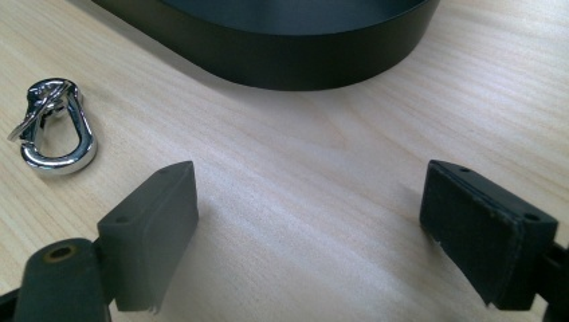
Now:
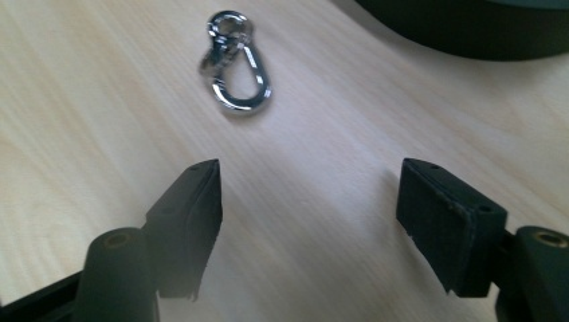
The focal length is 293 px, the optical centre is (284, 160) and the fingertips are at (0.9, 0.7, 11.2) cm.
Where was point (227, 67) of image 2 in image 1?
[51, 129]
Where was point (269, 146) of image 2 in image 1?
[91, 204]
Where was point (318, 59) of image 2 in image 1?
[150, 111]
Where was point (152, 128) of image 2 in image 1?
out of view
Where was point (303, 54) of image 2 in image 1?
[135, 108]
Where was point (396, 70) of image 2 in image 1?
[226, 110]
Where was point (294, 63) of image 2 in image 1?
[126, 118]
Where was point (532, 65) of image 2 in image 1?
[345, 90]
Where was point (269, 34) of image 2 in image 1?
[101, 96]
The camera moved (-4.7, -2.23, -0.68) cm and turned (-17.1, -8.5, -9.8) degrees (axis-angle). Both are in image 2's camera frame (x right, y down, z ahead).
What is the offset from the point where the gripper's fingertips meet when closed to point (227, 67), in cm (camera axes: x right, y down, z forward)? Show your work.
In image 1: (51, 129)
Lens distortion: small
With the camera's turn undone = (51, 129) rotated by (17.1, 8.5, 9.8) degrees = (113, 6)
Parallax in x = 113 - 227 = -114 px
Pixels from centre = 113 - 284 = -171 px
Depth = (focal length * move right - pixels from centre * move ahead) / parallax = (293 * (-4.7) - (-171) * (-0.68)) / (-114) = (-1377.1 - 116.28) / (-114) = -1493.38 / (-114) = 13.1 cm
Right of the camera = (x - centre x) * depth / focal length = (227 - 284) * 13.1 / 293 = -2.5 cm
Down from the camera = (y - centre y) * depth / focal length = (67 - 160) * 13.1 / 293 = -4.2 cm
From the fingertips = (right, down, depth) - fingertips = (-2.5, -4.2, 13.1) - (0.9, 0.7, 11.2) = (-3.4, -4.9, 1.9) cm
Would the fingertips close on that exact spot? no
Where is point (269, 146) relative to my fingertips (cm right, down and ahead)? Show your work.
In image 1: (91, 204)
Lens distortion: small
With the camera's turn undone = (91, 204) rotated by (17.1, 8.5, 9.8) degrees = (149, 88)
Parallax in x = 149 - 269 = -120 px
Pixels from centre = 149 - 284 = -135 px
Depth = (focal length * move right - pixels from centre * move ahead) / parallax = (293 * (-4.7) - (-135) * (-0.68)) / (-120) = (-1377.1 - 91.8) / (-120) = -1468.9 / (-120) = 12.2 cm
Right of the camera = (x - centre x) * depth / focal length = (269 - 284) * 12.2 / 293 = -0.6 cm
Down from the camera = (y - centre y) * depth / focal length = (146 - 160) * 12.2 / 293 = -0.6 cm
From the fingertips = (right, down, depth) - fingertips = (-0.6, -0.6, 12.2) - (0.9, 0.7, 11.2) = (-1.5, -1.3, 1.0) cm
Would the fingertips close on that exact spot? maybe
